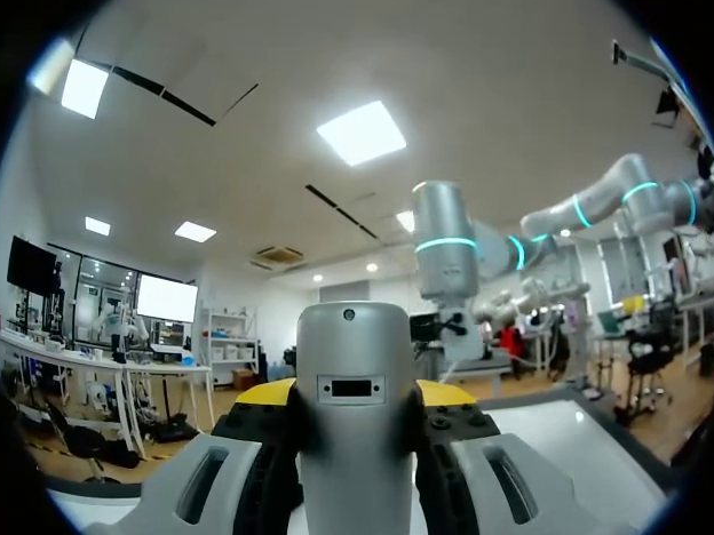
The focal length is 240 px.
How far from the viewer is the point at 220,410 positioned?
2370mm

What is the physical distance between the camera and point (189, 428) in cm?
154.6

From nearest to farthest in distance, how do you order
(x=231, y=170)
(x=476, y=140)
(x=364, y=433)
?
(x=364, y=433)
(x=476, y=140)
(x=231, y=170)

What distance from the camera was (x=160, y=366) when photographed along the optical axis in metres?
1.303

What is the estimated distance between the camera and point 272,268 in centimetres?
507.2

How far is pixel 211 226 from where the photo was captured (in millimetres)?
3165

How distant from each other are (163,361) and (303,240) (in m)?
2.897

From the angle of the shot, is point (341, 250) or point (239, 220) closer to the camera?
point (239, 220)

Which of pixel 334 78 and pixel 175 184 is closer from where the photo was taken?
pixel 334 78

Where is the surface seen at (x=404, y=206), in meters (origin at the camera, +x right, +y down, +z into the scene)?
(0.632, -0.823, 3.138)

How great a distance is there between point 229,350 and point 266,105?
4201mm

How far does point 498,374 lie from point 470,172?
214.2 centimetres

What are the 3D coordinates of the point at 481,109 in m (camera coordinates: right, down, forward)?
(1.050, -1.376, 1.550)

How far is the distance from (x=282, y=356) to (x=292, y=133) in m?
4.708

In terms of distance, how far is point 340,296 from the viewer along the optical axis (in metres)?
5.785

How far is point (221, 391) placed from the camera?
3.335 m

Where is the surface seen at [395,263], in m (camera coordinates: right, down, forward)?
(0.811, -0.086, 5.103)

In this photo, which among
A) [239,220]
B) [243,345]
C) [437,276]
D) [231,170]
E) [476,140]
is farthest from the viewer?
[243,345]

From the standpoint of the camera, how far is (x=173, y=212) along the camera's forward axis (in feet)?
8.499

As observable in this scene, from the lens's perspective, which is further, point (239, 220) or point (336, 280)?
point (336, 280)

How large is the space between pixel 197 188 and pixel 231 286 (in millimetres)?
2867

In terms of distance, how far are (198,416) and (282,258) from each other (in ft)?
10.779

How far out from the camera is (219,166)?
80.96 inches
